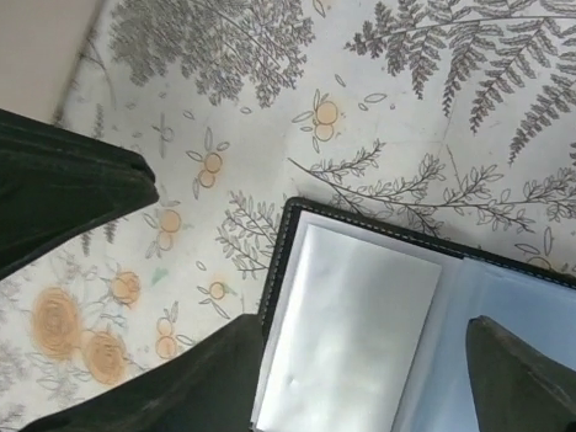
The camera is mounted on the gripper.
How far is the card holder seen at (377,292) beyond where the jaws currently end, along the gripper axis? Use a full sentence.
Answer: Along where the gripper points, the separation between its tips and the card holder seen at (377,292) is 4.5 cm.
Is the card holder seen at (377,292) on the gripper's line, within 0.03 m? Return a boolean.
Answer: False
